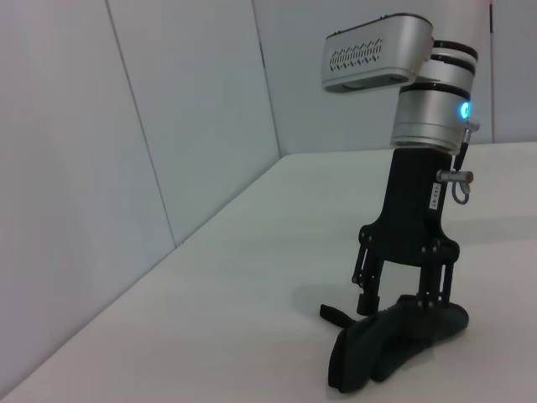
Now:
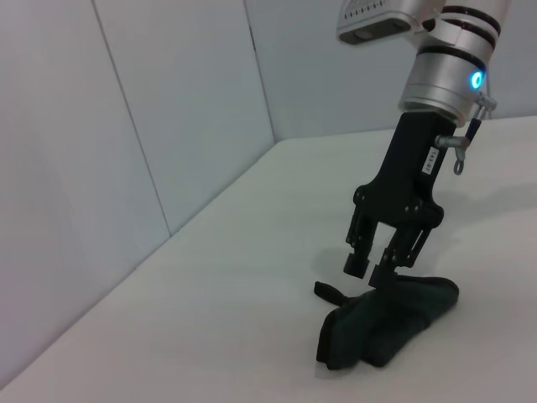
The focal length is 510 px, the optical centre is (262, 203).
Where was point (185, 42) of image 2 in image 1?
[197, 57]
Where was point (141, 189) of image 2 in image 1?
[149, 200]
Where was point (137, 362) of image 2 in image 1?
[141, 374]
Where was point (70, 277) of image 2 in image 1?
[77, 286]
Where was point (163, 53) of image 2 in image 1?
[175, 67]
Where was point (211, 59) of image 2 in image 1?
[221, 73]
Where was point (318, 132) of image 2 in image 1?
[323, 148]
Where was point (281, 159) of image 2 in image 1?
[286, 174]
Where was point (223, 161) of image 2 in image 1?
[229, 174]
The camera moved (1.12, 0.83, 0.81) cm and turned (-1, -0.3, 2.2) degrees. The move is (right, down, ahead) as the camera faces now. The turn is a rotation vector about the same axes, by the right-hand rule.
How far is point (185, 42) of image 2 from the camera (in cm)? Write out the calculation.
Match in image 1: (197, 57)
Lens distortion: small
Without the rotation = (197, 57) rotated by (1, 0.3, -2.2) degrees = (194, 50)
Shift in x = 194 − 185 = 9 px, too small to triangulate
Estimated depth ≈ 75.2 cm
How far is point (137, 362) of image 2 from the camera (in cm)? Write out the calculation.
Match in image 1: (141, 374)
Lens distortion: small
Without the rotation = (141, 374) rotated by (1, 0.3, -2.2) degrees = (151, 368)
Shift in x = 151 − 137 = 14 px
Pixels from centre = 151 − 262 = -111 px
Depth = (focal length × move right − pixels from centre × move ahead) ÷ shift = (510 × 1.12 − (-111) × 0.81) ÷ 14 = (571.2 − (-89.91)) ÷ 14 = 661.11 ÷ 14 = 47.2 cm
